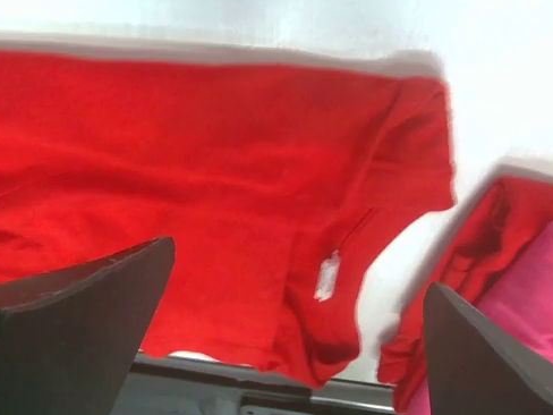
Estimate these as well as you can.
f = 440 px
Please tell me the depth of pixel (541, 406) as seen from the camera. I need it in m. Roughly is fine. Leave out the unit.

0.07

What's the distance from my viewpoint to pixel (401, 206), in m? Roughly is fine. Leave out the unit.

0.24

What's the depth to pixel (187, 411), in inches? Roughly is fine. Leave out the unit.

16

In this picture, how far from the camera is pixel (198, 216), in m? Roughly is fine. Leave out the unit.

0.25

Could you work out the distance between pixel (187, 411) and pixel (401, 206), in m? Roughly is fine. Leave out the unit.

0.30

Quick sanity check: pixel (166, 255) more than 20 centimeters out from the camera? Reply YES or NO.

NO.

